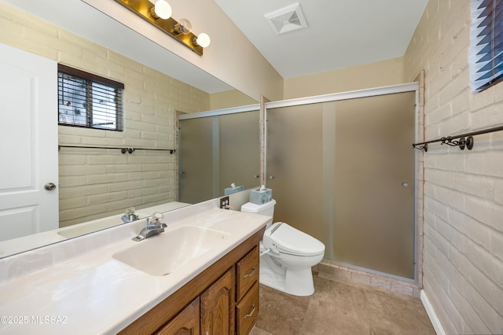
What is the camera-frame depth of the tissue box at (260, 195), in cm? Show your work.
Opposite edges: (249, 196), (272, 196)
Physical span across the line of sight: about 21.7 cm
Span in the image = 272 - 249 = 23 px
Focal length: about 200 px
Depth = focal length * physical span / span in the image = 200 * 21.7 / 23 = 188.7 cm
